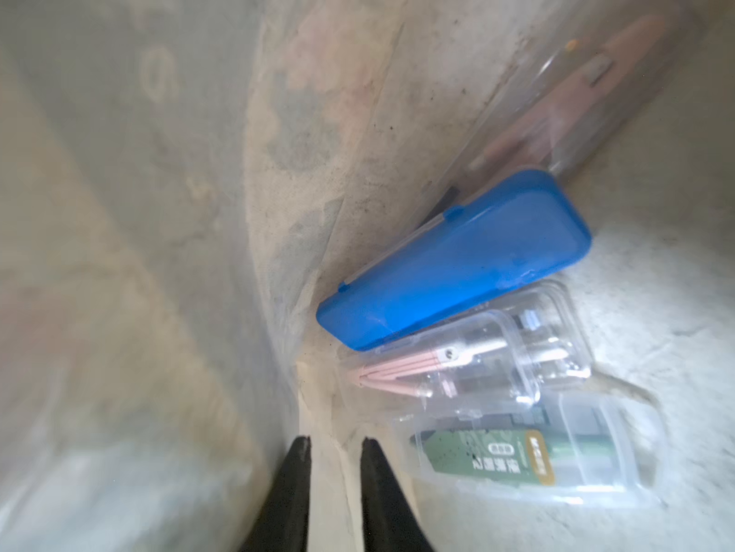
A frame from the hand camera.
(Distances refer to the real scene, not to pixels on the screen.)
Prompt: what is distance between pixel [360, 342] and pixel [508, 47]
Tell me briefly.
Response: Around 0.164 metres.

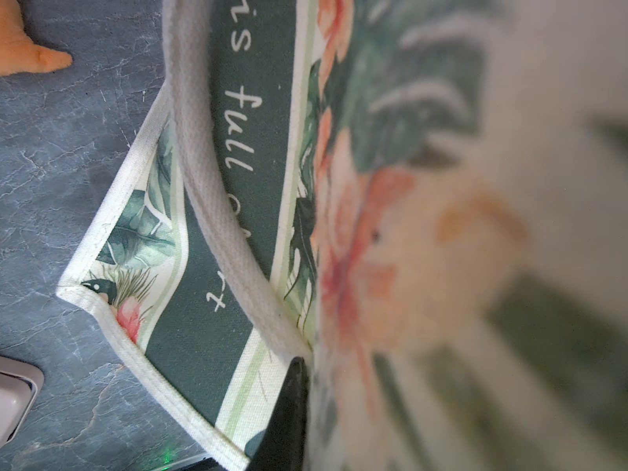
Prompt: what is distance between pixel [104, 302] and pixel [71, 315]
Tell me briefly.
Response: Around 0.083 metres.

